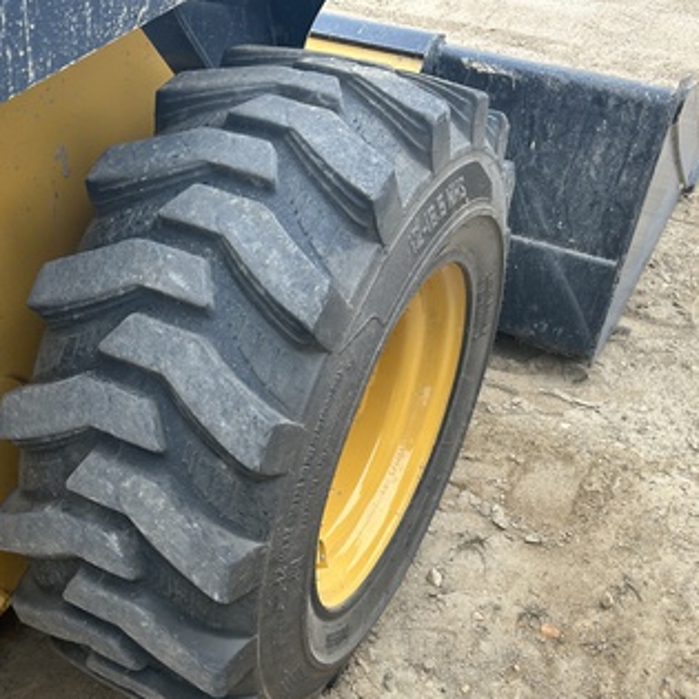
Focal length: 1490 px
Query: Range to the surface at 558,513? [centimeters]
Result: 230.0 cm
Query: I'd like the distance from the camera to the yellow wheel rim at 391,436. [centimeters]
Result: 204.1 cm
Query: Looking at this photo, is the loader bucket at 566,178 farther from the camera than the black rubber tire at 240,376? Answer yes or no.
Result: yes
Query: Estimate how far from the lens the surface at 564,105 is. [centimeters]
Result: 242.6 cm
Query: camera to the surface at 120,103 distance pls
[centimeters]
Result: 169.6 cm
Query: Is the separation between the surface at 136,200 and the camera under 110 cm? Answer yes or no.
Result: no
